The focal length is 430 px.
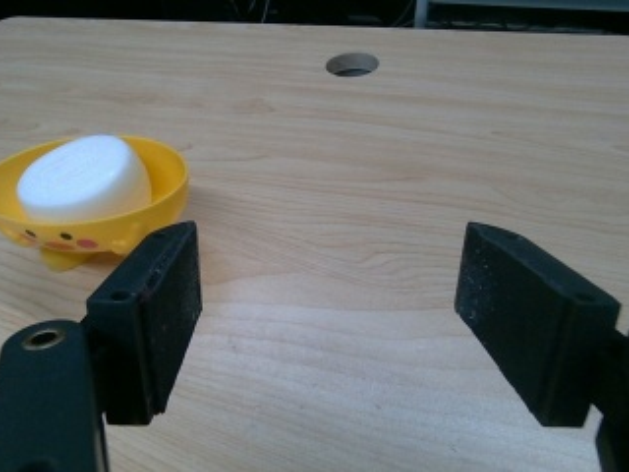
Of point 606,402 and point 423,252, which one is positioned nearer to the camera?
point 606,402

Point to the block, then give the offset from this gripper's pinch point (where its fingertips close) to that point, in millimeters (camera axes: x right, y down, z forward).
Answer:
(83, 177), offset (-123, -36, 101)

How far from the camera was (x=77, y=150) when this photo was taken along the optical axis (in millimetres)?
232

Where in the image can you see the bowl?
(168,179)

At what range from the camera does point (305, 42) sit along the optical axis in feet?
1.460

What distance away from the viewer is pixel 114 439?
0.186 metres

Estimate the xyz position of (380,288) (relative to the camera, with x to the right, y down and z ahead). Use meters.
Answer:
(0.035, 0.028, 0.230)

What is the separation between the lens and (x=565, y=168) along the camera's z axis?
28.3 cm

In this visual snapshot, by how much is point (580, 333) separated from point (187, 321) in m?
0.072

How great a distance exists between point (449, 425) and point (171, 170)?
18.8 cm

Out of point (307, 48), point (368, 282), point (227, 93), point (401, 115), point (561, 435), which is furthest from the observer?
point (307, 48)

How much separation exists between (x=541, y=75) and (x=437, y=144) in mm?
131

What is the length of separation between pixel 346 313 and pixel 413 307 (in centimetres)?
3.4

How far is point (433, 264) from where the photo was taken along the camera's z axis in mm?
238

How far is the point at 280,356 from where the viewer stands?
8.16 inches

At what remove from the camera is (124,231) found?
0.685ft

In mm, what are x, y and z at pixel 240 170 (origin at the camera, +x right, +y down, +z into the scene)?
(-54, -48, 308)

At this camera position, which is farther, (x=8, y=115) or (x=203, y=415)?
(x=8, y=115)

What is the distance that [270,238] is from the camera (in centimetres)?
26.0
